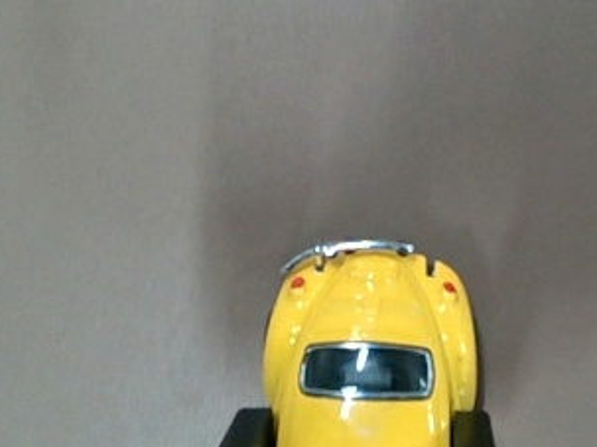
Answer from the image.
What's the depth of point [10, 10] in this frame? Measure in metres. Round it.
roughly 0.18 metres
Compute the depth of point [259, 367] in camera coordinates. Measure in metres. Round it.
roughly 0.18 metres
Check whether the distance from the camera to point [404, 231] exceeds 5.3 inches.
yes
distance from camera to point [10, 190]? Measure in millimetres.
roughly 188 millimetres
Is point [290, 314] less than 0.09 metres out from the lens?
no
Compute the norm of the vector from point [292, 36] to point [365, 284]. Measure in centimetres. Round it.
roughly 6 centimetres
